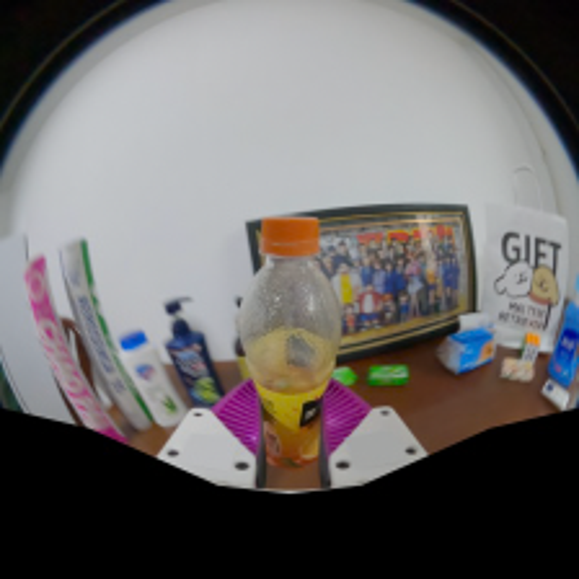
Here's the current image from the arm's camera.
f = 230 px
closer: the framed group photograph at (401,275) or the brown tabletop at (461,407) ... The brown tabletop
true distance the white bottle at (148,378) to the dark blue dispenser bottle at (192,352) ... 11 centimetres
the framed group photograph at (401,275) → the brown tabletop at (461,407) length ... 34 centimetres
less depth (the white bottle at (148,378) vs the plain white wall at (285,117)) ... The white bottle
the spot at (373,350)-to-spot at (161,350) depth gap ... 9 centimetres
